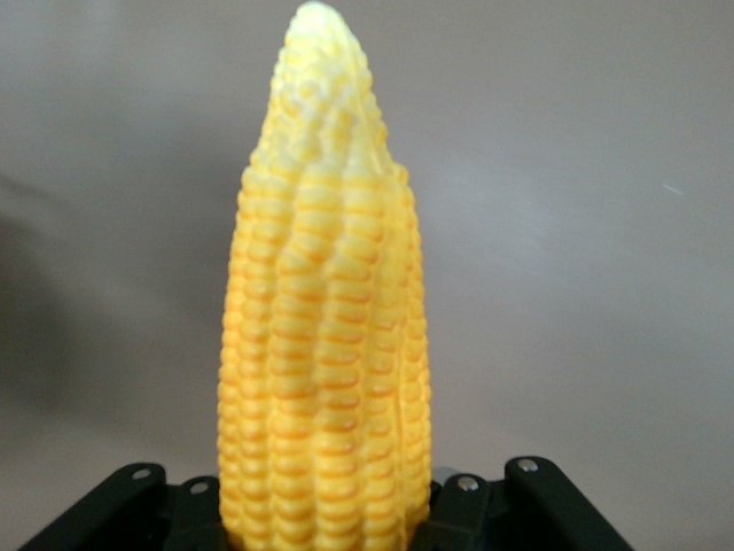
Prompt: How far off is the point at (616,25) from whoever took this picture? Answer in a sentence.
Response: The range from the camera to the point at (616,25) is 322 mm.

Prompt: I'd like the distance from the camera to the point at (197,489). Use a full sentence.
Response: The distance between the camera and the point at (197,489) comes out to 112 mm.

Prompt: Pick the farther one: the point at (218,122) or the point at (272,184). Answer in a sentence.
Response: Comparing the point at (272,184) and the point at (218,122), the more distant object is the point at (218,122).

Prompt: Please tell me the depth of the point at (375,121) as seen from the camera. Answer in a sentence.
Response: The point at (375,121) appears at a camera distance of 105 mm.

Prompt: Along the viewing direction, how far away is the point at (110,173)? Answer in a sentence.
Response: The point at (110,173) has a depth from the camera of 356 mm.

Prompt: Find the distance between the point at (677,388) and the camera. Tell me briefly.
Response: The camera depth at the point at (677,388) is 372 mm.

